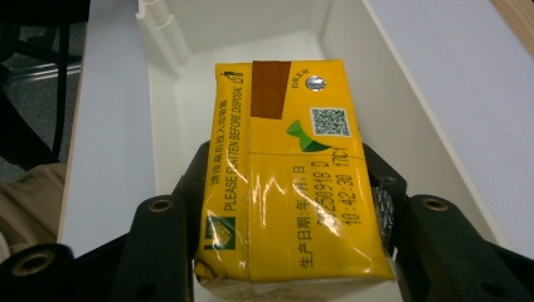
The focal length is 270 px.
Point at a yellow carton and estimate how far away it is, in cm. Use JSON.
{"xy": [290, 227], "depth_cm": 6.8}
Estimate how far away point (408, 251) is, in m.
0.070
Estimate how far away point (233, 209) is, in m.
0.071
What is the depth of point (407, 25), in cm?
32.4
